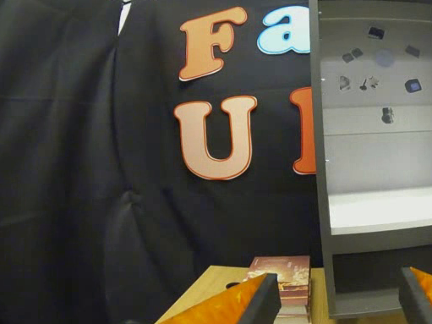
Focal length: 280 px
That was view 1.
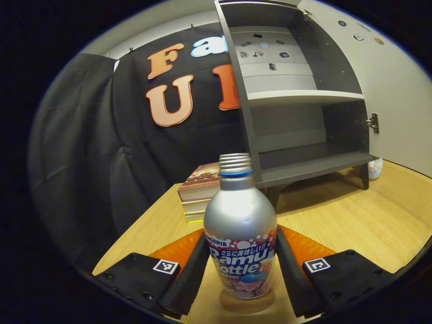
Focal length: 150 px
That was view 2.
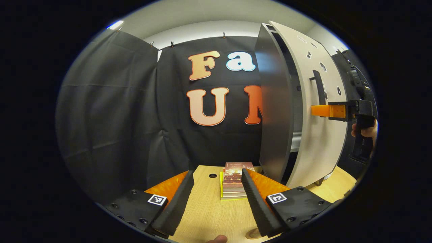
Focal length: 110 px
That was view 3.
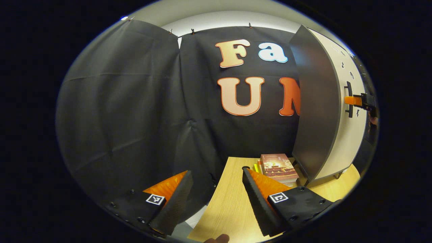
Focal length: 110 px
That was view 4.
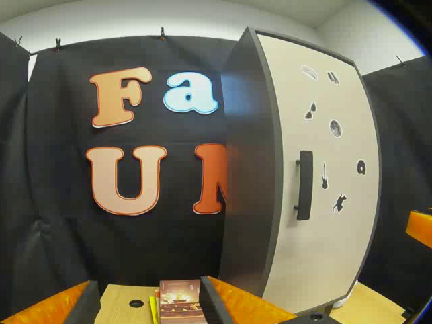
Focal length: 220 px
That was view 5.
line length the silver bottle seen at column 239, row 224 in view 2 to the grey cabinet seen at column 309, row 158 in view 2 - 381 mm
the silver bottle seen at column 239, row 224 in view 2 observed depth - 92 mm
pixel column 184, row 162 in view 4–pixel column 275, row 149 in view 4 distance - 720 mm
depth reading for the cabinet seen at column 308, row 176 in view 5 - 380 mm
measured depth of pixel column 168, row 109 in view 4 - 657 mm
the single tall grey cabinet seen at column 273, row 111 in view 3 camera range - 427 mm
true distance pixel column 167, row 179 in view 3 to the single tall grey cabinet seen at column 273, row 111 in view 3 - 995 mm
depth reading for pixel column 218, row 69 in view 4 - 743 mm
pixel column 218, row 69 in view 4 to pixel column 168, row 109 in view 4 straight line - 493 mm
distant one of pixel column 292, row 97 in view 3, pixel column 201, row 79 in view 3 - Pixel column 201, row 79 in view 3
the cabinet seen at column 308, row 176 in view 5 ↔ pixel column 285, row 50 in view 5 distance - 342 mm
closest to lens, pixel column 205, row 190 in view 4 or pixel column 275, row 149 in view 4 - Pixel column 275, row 149 in view 4
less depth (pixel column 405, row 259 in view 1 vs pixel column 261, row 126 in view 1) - Pixel column 405, row 259 in view 1
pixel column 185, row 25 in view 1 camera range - 1026 mm
